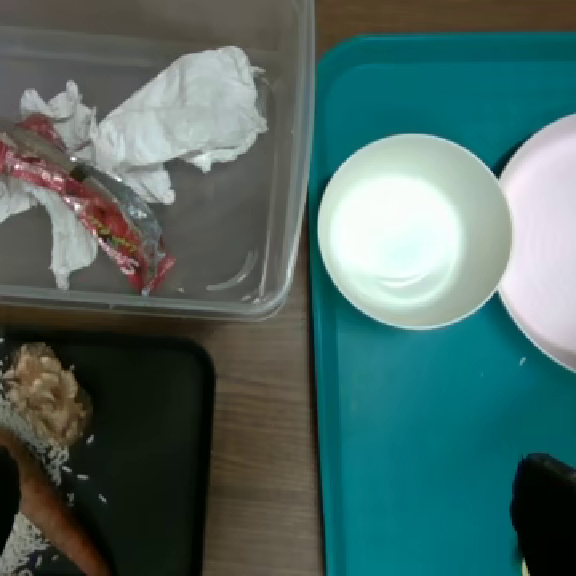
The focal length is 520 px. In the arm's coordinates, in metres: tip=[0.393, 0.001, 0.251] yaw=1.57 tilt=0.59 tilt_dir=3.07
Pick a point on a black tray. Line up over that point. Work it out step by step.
Black tray: pixel (146, 376)
Going straight down, the gripper lands at: (246, 388)
Error right in the image: about -0.066 m
Error up in the image: about 0.007 m
Image right, in the arm's axes = (cos(yaw), sin(yaw)) = (cos(1.57), sin(1.57)) = (0.001, 1.000)
Image up, in the arm's axes = (-sin(yaw), cos(yaw)) = (-1.000, 0.001)
Move = error right * image right + error up * image up = -0.066 * (0.001, 1.000) + 0.007 * (-1.000, 0.001) = (-0.007, -0.066) m
New position = tip + move = (0.393, 0.001) + (-0.007, -0.066) = (0.386, -0.065) m
Length of the move = sqrt((-0.007)^2 + (-0.066)^2) = 0.066 m
Lined up before moving (within 0.02 m)? 0.066 >= 0.02, so no
